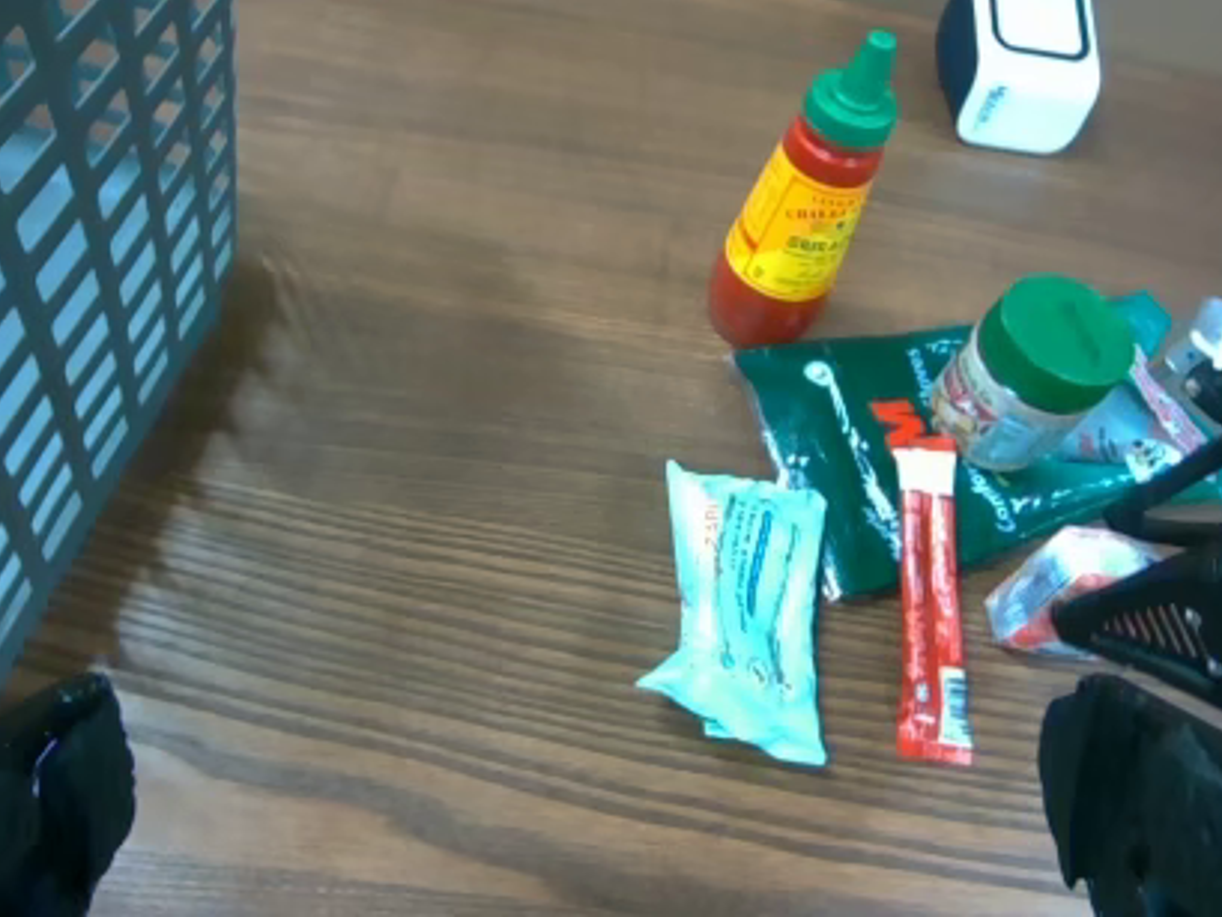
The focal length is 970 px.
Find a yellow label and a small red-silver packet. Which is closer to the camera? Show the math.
Yellow label: pixel (787, 243), depth ≈ 46.8 cm
Small red-silver packet: pixel (933, 718), depth ≈ 41.5 cm
Comparison: 41.5 < 46.8
Closer to the camera: small red-silver packet
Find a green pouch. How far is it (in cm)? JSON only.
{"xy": [841, 389], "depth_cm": 50.5}
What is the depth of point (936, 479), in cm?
46.8
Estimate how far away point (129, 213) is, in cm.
32.9
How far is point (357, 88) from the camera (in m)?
0.601
